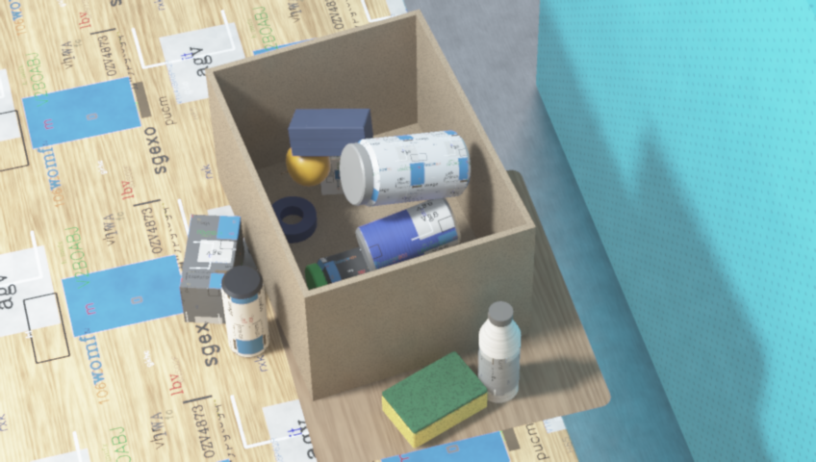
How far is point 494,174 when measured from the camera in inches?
108.90

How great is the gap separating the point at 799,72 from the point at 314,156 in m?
0.642

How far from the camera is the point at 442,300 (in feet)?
8.946

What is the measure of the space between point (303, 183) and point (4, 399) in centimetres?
48.1

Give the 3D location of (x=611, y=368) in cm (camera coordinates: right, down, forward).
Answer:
(34.4, 23.2, 369.5)

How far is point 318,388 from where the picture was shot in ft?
9.094

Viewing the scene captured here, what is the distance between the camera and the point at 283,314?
9.239 ft

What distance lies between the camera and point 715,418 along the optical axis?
3.399 meters

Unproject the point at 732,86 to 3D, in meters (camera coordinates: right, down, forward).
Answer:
(0.440, -0.196, 2.963)

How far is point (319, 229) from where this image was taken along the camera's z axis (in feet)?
9.717

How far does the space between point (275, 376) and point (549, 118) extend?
1.366 m

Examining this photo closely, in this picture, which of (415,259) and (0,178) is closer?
(415,259)

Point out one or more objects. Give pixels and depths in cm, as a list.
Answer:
- can [245,311]: 275.2 cm

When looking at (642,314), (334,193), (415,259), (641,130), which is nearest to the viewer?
(415,259)

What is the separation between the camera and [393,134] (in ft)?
10.063

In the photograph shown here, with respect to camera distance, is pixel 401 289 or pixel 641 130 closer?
pixel 401 289

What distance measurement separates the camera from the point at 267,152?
9.878 ft

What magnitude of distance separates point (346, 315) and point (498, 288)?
206mm
